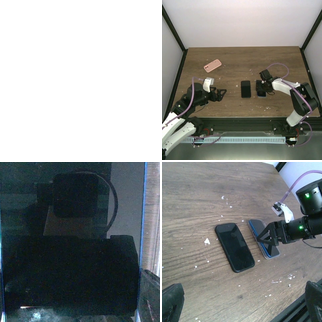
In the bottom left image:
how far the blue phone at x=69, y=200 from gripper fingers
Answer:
My estimate: 44mm.
